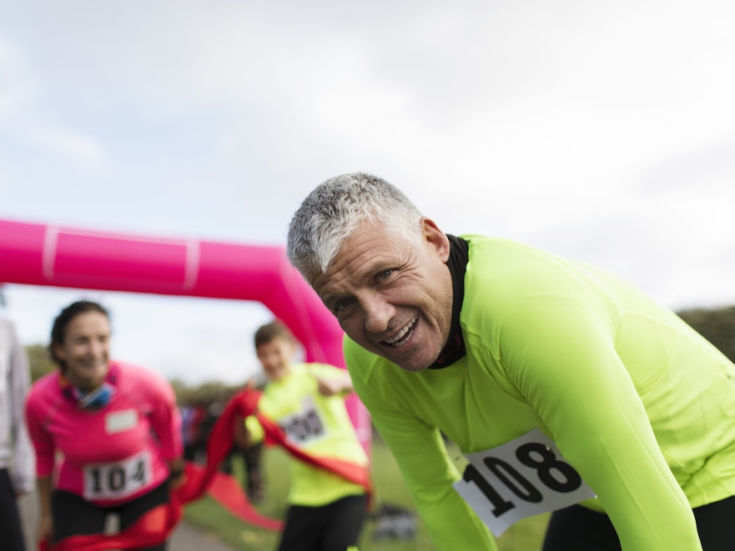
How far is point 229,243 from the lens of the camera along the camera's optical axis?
21.7 ft

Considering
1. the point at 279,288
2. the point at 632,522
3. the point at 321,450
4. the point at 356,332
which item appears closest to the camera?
the point at 632,522

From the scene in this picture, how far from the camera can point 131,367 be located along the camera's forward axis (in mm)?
3544

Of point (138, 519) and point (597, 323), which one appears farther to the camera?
point (138, 519)

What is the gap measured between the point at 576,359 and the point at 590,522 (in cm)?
100

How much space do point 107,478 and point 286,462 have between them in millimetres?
10888

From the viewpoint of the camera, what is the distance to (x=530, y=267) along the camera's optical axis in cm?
137

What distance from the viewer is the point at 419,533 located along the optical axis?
5.59 metres

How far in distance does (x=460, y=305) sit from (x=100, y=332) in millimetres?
2369

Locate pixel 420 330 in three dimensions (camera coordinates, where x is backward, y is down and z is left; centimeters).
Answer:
(-146, 12, -12)

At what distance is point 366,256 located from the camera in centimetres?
141

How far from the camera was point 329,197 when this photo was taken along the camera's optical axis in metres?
1.46

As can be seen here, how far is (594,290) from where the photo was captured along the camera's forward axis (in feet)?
4.73

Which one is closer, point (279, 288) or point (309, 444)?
point (309, 444)

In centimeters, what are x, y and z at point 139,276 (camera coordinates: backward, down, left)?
(-625, 1, 218)

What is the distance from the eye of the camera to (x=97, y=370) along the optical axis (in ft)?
10.7

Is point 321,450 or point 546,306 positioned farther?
point 321,450

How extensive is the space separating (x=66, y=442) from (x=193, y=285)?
10.5 feet

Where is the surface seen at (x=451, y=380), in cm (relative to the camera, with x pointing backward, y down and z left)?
(-162, 26, -21)

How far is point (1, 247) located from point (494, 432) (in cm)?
536

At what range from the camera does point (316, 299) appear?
6528 mm

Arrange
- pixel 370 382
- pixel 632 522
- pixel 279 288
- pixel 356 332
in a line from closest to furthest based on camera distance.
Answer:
pixel 632 522
pixel 356 332
pixel 370 382
pixel 279 288

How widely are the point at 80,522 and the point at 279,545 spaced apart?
3.75 ft
